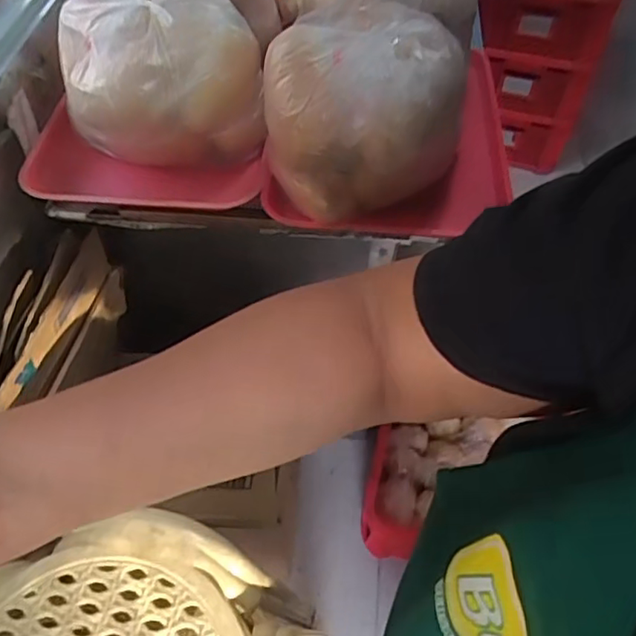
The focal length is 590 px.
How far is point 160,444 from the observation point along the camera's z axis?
10.66 inches

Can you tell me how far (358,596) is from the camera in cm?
115.2

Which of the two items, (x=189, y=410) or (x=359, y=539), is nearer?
(x=189, y=410)

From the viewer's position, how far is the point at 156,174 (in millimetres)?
757

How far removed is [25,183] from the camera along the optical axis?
0.70m

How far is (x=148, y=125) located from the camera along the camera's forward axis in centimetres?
66.9

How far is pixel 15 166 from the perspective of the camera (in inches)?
28.33

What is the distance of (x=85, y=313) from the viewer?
31.10 inches

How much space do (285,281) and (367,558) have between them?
577 mm

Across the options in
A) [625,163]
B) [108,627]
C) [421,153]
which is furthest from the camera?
[421,153]

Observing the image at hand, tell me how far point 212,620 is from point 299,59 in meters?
0.53

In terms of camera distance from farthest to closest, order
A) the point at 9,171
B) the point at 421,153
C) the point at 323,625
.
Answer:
the point at 323,625 → the point at 9,171 → the point at 421,153

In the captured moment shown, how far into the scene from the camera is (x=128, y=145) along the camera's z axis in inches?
27.55

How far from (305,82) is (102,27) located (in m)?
0.24

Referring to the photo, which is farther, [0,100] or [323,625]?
[323,625]

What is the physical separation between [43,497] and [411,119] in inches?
18.56

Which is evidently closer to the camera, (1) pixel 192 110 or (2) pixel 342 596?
(1) pixel 192 110

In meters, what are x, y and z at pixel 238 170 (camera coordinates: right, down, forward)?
(-0.107, -0.198, 0.783)

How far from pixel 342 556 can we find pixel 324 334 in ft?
3.23

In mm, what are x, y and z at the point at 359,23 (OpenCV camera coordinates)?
(47, -335, 653)

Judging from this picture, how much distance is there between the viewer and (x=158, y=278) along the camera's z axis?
3.197 feet

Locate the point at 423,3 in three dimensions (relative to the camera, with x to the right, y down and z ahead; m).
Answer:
(0.128, -0.383, 0.699)

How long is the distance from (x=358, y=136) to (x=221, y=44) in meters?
0.21
